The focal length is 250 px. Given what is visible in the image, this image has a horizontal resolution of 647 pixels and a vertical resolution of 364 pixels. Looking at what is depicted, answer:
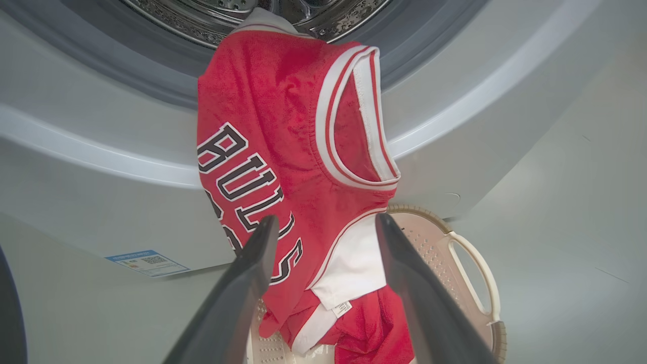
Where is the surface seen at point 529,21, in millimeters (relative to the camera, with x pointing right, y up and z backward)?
(128, 106, -146)

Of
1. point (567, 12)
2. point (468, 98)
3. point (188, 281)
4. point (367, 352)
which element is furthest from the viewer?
point (188, 281)

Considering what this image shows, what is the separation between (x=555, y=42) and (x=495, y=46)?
43 millimetres

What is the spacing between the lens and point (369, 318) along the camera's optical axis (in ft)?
0.962

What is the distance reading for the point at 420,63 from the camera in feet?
0.541

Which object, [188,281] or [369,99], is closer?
[369,99]

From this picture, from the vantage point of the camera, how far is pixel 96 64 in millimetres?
145

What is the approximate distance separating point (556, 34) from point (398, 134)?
12.2cm

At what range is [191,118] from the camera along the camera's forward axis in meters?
0.193

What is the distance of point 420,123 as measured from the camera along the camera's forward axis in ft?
0.695

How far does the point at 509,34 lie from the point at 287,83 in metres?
0.146

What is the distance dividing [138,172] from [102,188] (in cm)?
3.6

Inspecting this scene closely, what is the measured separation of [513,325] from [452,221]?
203 mm

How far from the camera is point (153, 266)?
359 millimetres

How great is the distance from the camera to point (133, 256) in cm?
32.2

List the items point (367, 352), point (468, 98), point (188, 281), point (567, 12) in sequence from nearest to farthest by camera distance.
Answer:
point (567, 12) < point (468, 98) < point (367, 352) < point (188, 281)

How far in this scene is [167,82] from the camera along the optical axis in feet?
0.554

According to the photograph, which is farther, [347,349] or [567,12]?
[347,349]

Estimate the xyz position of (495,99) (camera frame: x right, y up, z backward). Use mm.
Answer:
(135, 73, -190)

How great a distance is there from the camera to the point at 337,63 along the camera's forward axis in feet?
0.467

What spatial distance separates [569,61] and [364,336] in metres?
0.320

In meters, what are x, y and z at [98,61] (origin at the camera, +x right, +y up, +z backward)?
(-0.138, 0.080, -0.144)
